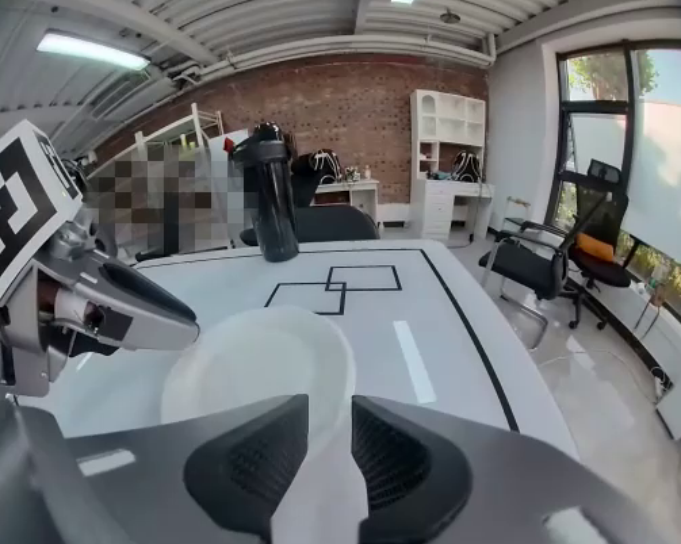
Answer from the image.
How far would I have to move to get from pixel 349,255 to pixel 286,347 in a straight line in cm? Estimated: 23.2 cm.
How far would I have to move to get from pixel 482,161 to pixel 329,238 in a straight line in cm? Estimated: 297.7 cm.
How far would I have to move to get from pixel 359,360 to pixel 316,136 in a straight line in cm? Estimated: 310.9 cm.
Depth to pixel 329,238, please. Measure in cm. Roughly 74.6 cm.
